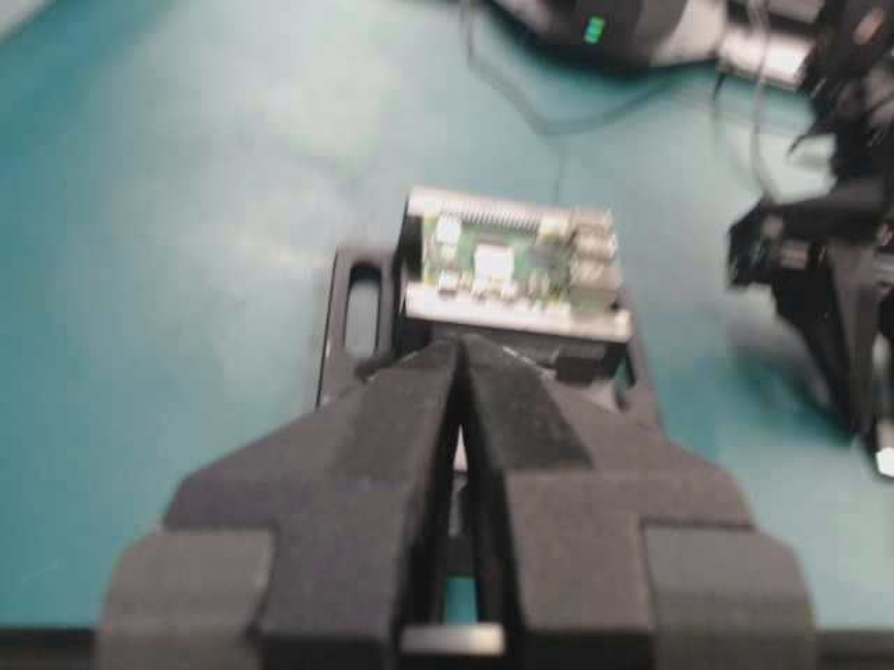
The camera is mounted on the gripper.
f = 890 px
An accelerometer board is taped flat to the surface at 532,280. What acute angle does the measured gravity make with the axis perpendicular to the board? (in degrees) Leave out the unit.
4

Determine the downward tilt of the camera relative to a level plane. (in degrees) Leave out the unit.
42

